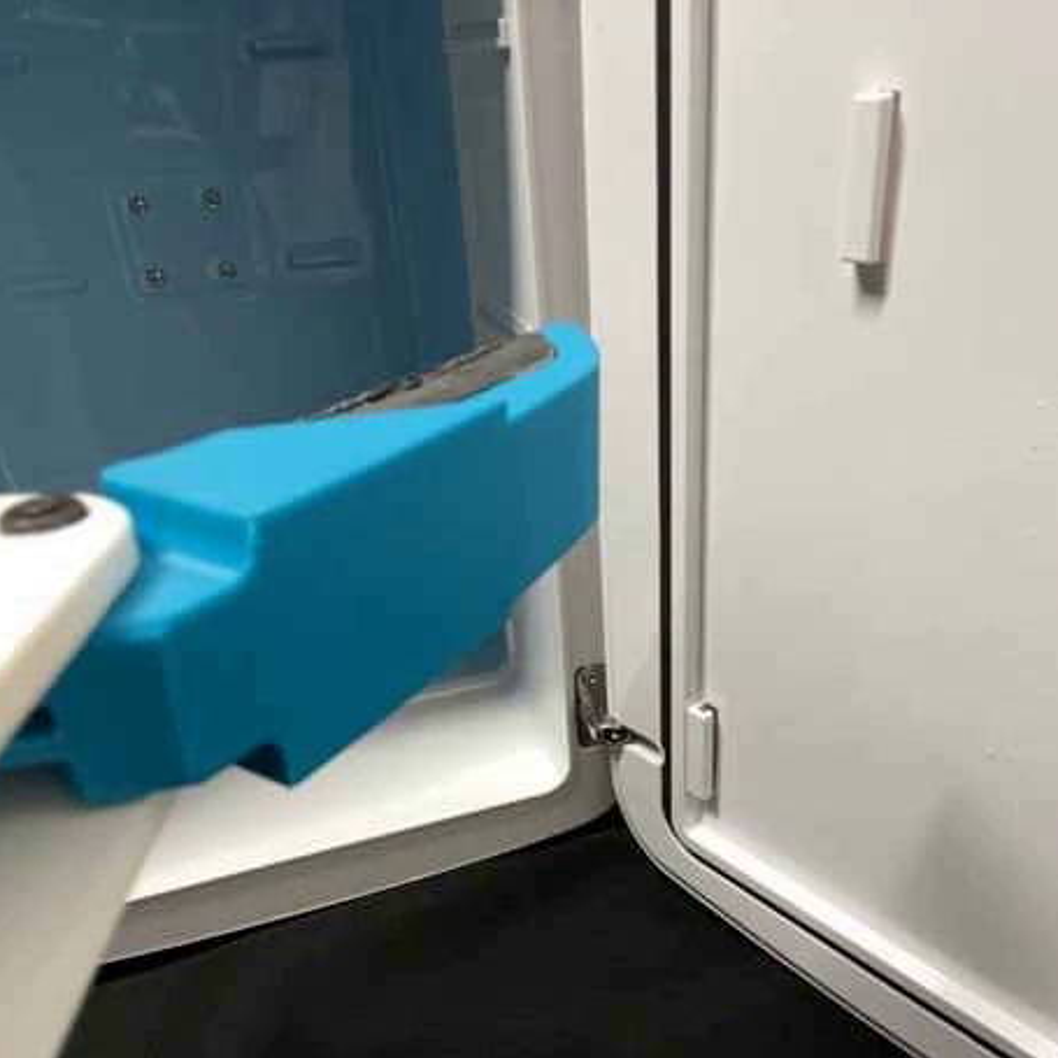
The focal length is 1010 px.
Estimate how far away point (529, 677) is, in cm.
41.4
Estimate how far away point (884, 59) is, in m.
0.217
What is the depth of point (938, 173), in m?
0.215
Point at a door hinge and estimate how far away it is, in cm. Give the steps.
Position in the image: (601, 726)
Opposite edges: (590, 666), (608, 745)
Apparent size = √((608 - 590)² + (745 - 666)²) = 81 px
Physical size ≈ 2.8 cm
Depth = focal length × physical size / apparent size = 1010 × 2.8 / 81 = 34.9 cm
